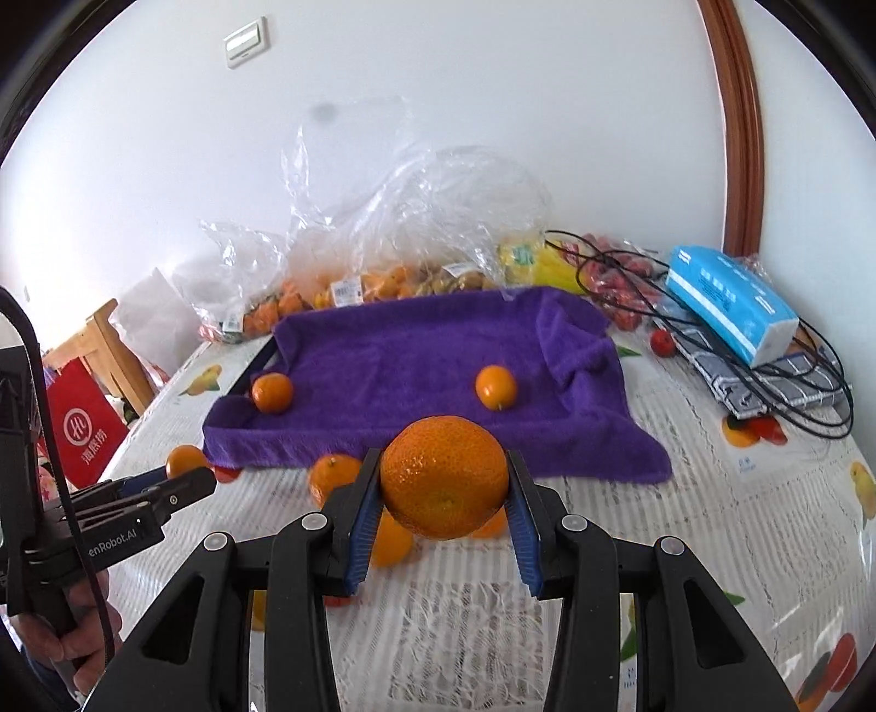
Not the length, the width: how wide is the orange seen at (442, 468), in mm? 39 mm
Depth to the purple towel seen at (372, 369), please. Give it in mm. 333 mm
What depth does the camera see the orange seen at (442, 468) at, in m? 0.094 m
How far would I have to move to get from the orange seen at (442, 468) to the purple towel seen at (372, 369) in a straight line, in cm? 25.2 cm
